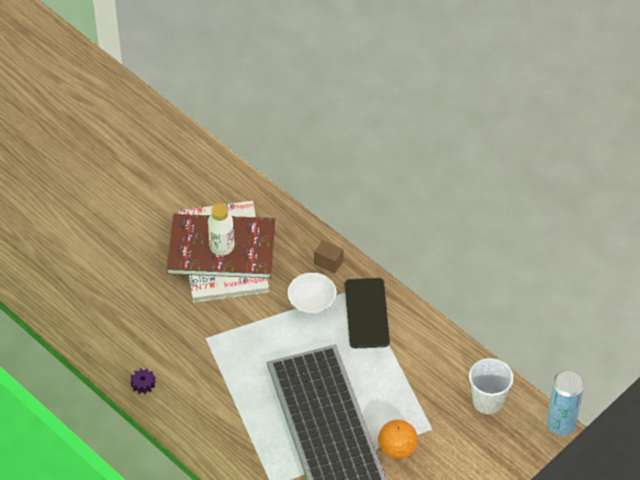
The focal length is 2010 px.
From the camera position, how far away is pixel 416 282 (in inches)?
192.16

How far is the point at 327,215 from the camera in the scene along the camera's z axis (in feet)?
16.417

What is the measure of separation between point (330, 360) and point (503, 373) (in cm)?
31.0

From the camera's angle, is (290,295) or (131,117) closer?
(290,295)

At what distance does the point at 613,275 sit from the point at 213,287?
1.512m

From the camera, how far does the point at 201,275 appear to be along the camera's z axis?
370.2cm

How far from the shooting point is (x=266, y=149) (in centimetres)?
513.1

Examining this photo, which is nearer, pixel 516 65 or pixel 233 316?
pixel 233 316

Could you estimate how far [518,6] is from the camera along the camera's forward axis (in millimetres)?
5436

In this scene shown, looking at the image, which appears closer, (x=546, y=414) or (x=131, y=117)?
(x=546, y=414)

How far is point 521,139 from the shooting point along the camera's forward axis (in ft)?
16.910

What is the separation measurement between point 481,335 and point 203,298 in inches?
49.65

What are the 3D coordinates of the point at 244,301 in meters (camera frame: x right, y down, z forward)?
(-0.138, 0.113, 3.686)

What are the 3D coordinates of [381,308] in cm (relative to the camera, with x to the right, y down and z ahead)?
(11.2, 12.5, 366.7)

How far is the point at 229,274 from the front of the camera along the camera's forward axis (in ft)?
12.131

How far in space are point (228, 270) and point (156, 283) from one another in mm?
137

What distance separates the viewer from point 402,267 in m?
4.908
